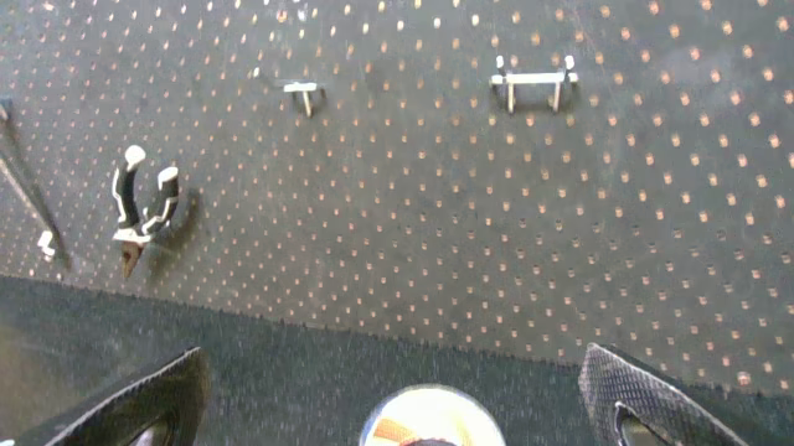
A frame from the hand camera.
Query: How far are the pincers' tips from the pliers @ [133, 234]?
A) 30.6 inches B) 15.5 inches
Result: B)
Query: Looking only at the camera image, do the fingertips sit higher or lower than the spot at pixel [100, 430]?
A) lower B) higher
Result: B)
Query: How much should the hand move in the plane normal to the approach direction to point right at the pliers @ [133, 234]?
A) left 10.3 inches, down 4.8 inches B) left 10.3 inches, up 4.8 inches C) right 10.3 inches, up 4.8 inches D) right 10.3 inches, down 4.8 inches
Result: A)
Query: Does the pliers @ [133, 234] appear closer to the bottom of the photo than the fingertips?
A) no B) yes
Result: A)
